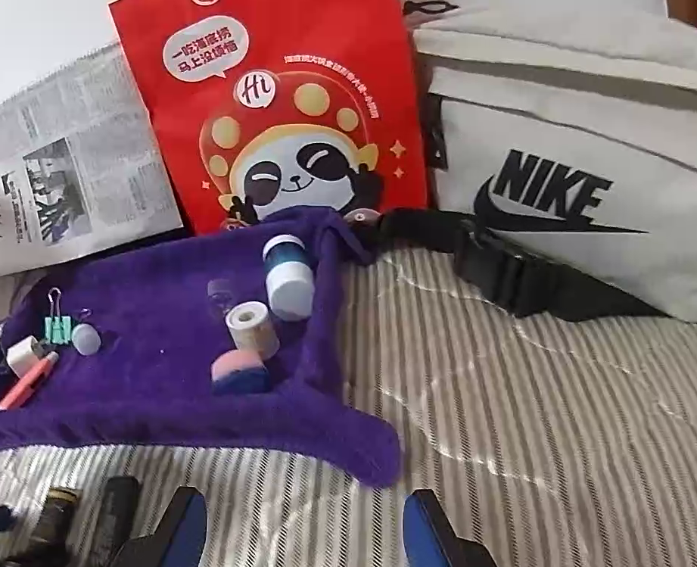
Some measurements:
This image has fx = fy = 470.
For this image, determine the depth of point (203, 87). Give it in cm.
36 centimeters
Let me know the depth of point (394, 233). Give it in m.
0.40 meters
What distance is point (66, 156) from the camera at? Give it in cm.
39 centimeters
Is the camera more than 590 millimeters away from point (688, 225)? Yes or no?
no
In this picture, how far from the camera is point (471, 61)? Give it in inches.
12 inches
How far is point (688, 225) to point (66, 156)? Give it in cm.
52 centimeters
